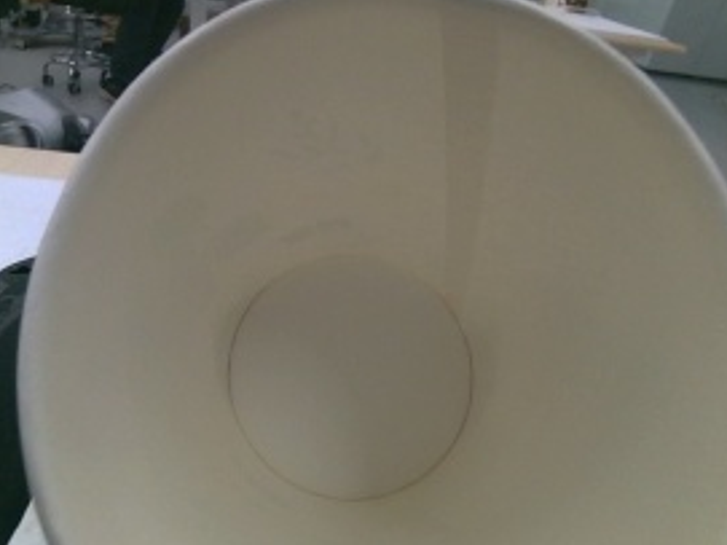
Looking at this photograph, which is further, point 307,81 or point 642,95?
point 307,81

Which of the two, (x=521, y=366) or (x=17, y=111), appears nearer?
(x=521, y=366)

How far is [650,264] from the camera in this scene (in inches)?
2.60

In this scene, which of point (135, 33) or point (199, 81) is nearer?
point (199, 81)

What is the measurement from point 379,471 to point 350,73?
5.8 centimetres

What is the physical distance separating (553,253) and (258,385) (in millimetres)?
45

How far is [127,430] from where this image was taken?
0.072 meters

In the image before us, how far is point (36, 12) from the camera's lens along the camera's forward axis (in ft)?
9.166

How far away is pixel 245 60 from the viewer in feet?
0.244

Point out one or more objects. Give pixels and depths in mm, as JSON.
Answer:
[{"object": "cup", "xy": [387, 299], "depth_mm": 90}]

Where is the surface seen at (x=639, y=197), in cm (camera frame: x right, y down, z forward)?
(2.8, -0.8, 6.5)

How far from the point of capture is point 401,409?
3.55 inches

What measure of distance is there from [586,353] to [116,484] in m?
0.061

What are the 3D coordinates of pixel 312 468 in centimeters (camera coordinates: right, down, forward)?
(-0.8, 3.0, 8.8)

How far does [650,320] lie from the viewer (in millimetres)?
67

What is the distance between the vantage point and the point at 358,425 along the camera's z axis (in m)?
0.089

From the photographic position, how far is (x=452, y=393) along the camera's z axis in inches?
3.58

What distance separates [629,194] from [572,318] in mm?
17
